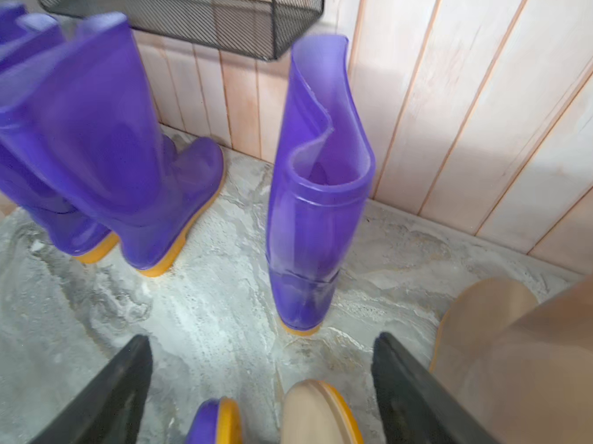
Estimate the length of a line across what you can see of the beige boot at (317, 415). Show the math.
Actual span ~ 5.7 cm
Opposite edges: (282, 415), (352, 415)
Span in pixels = 352 - 282 = 70 px
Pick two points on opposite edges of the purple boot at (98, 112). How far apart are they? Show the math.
Actual span ~ 27.2 cm
Opposite edges: (38, 55), (202, 211)
Span in pixels = sqrt((202 - 38)**2 + (211 - 55)**2) = 226 px
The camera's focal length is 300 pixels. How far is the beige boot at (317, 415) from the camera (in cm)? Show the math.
Distance from the camera = focal length * actual span / span in pixels = 300 * 5.7 / 70 = 24.4 cm
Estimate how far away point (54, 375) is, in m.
0.342
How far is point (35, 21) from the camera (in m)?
0.309
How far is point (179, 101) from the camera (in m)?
0.606
